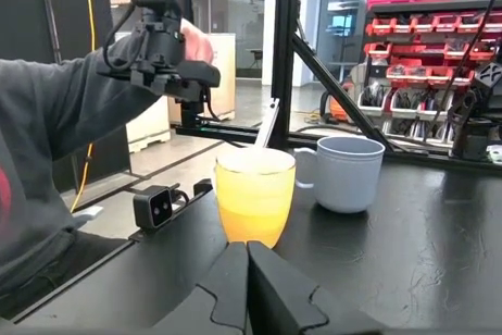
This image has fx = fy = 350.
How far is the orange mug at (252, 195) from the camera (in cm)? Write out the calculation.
Real span ≈ 8.2 cm
Edge pixels: (215, 191), (291, 200)
Span in pixels = √((291 − 215)² + (200 − 191)²) = 77 px
Depth = focal length × real span / span in pixels = 350 × 8.2 / 77 = 37.3 cm
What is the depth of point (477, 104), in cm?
58.7
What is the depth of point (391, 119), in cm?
201.5
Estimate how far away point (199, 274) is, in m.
0.37
